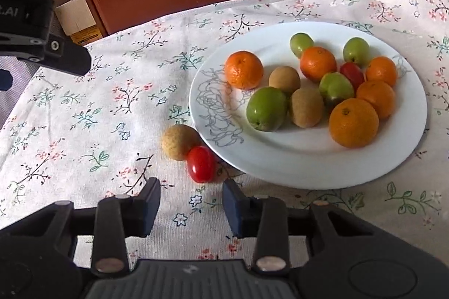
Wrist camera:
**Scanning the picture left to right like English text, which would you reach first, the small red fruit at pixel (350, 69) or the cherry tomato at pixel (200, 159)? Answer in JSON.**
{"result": "the cherry tomato"}

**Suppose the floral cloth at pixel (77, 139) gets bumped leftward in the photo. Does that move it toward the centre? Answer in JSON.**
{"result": "no"}

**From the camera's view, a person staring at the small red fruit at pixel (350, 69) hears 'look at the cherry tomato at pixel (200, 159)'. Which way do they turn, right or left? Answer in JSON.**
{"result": "left"}

